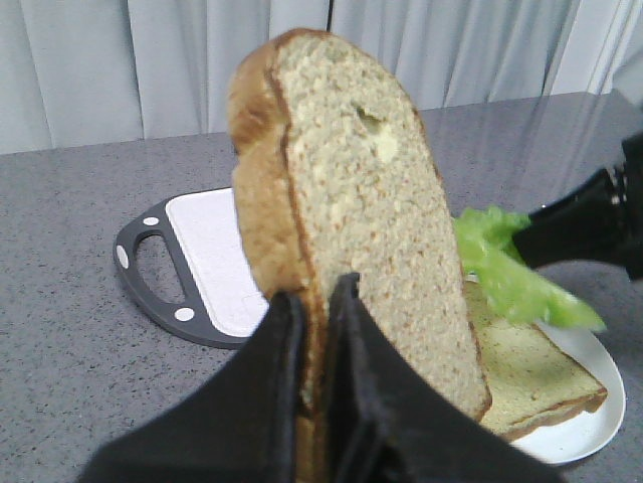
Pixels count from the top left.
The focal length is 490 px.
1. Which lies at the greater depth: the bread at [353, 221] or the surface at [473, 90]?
the surface at [473, 90]
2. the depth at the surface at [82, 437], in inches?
12.3in
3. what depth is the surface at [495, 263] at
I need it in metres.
0.318m
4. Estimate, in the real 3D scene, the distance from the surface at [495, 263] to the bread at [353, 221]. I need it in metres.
0.213m
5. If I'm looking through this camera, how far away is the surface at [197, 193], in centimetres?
57.0cm
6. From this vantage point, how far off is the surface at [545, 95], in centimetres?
105.2cm
